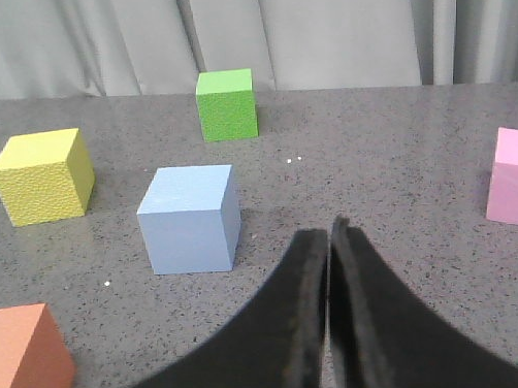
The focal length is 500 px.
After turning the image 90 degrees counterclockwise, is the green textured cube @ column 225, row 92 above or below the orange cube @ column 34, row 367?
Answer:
above
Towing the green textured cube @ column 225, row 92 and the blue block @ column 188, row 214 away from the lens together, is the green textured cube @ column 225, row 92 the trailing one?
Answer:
no
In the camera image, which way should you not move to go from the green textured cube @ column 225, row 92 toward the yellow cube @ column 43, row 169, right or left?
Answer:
right
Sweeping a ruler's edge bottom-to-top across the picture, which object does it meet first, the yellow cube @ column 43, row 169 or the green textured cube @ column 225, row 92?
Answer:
the yellow cube
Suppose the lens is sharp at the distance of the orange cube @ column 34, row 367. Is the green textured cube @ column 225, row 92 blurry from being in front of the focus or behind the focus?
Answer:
behind the focus
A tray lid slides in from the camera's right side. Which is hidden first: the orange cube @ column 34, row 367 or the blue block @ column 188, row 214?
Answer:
the blue block
